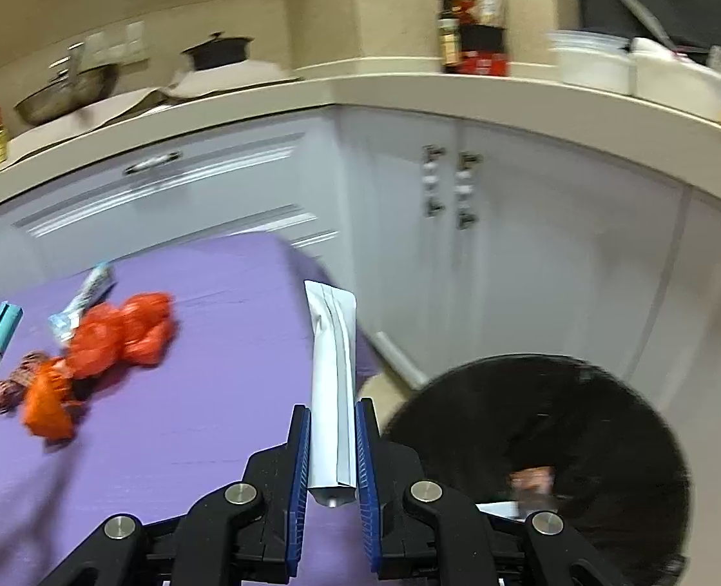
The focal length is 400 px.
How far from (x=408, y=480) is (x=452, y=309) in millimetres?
647

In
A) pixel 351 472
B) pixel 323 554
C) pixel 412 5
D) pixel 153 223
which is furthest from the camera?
pixel 412 5

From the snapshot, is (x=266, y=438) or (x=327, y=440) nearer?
(x=327, y=440)

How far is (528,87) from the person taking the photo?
37.2 cm

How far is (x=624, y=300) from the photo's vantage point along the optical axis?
14.99 inches

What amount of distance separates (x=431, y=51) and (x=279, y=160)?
0.54 metres

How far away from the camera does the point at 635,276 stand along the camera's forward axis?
1.180 ft

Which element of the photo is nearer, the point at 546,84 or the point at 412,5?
the point at 546,84

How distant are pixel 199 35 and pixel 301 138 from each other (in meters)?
0.69

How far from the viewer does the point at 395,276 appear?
0.87 meters

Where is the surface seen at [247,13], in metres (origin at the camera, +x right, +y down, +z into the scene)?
(-0.364, -0.976, 1.079)

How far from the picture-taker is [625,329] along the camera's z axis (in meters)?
0.39

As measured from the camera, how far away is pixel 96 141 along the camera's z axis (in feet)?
1.99

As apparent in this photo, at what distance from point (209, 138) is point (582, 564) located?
2.797 ft

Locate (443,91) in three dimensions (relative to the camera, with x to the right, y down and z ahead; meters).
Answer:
(0.120, -0.284, 0.499)

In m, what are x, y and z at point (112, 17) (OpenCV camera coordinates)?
(-0.769, -0.917, 0.858)

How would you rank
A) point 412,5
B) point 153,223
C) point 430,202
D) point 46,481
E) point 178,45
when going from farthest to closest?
point 178,45, point 412,5, point 153,223, point 430,202, point 46,481

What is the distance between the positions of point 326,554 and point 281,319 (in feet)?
0.65

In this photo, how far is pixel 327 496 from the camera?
0.11 m

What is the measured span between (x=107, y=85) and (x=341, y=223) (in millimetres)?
727

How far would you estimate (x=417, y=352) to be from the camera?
885 millimetres

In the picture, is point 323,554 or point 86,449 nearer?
point 323,554

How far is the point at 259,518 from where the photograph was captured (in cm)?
6.8
